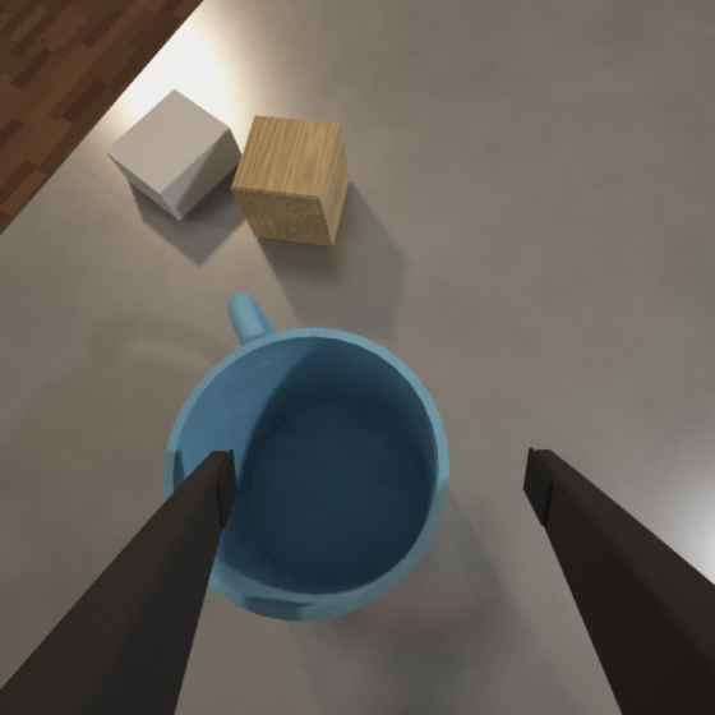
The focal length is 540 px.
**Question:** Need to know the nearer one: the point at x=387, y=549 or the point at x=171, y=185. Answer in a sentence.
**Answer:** In the comparison between the point at x=387, y=549 and the point at x=171, y=185, the closer to the camera is the point at x=387, y=549.

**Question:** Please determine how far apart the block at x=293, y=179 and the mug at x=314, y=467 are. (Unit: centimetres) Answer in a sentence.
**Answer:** The block at x=293, y=179 and the mug at x=314, y=467 are 13.2 cm apart.

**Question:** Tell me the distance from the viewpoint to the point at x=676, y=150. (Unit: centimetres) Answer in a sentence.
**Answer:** The depth of the point at x=676, y=150 is 28.6 cm.

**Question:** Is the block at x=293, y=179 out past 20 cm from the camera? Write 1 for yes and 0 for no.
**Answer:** 1

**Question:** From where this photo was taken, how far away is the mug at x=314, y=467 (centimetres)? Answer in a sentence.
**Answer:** As far as I can tell, the mug at x=314, y=467 is 24.6 cm from the camera.

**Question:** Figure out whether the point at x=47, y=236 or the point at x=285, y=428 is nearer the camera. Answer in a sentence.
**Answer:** In this photo, of the point at x=285, y=428 and the point at x=47, y=236, the one closer to the camera is the point at x=285, y=428.

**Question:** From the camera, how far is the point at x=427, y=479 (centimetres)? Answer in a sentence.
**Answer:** The camera depth at the point at x=427, y=479 is 23.9 cm.

